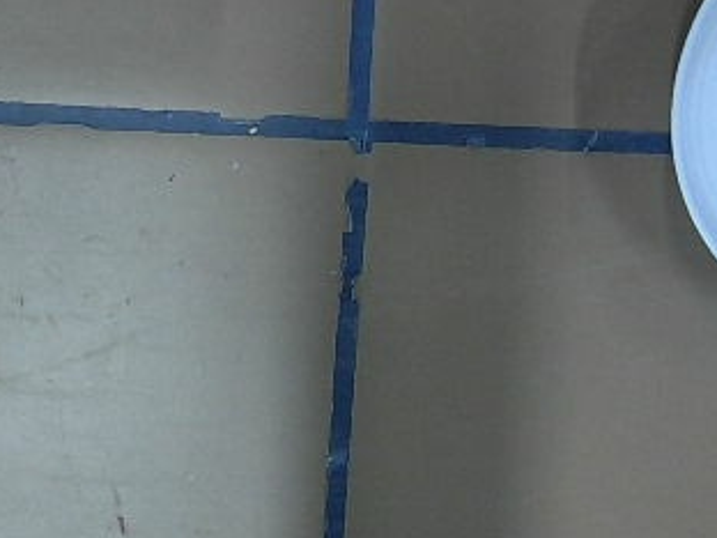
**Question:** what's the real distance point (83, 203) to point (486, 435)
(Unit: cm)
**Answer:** It's about 22.0 cm.

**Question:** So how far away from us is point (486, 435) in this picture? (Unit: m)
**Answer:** The depth is 0.525 m.

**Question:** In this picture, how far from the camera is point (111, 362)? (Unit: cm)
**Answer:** The depth is 50.1 cm.

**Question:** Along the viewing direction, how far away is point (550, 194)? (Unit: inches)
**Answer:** The camera is 19.8 in from point (550, 194).

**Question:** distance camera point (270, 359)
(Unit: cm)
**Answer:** About 50.7 cm.

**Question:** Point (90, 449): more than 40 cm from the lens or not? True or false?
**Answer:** true

